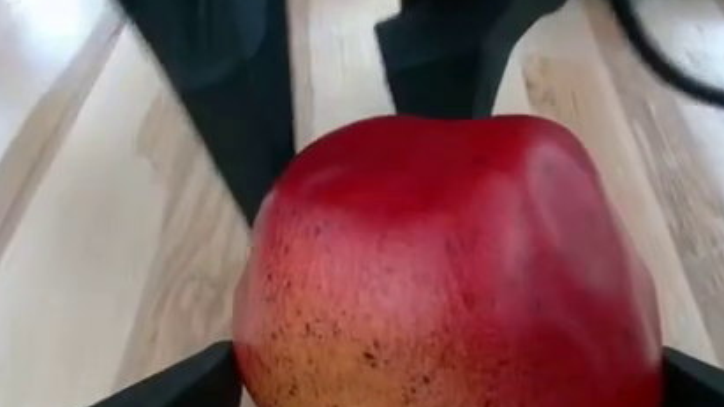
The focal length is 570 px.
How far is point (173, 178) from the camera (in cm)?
19.1
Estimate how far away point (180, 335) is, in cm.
15.7
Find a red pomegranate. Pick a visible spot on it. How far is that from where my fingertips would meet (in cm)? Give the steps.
Where the fingertips would meet: at (444, 368), depth ≈ 10.9 cm
Red pomegranate: at (450, 328), depth ≈ 7.8 cm
Ahead = object depth - fingertip depth = 7.8 - 10.9 = -3.1 cm
Right of the fingertips ≈ -0.2 cm
Down from the fingertips ≈ -1.1 cm
Straight-line distance = sqrt(ahead^2 + right^2 + down^2) = sqrt((-3.1)^2 + (-0.2)^2 + (-1.1)^2) = 3.3 cm
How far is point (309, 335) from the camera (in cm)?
8.5
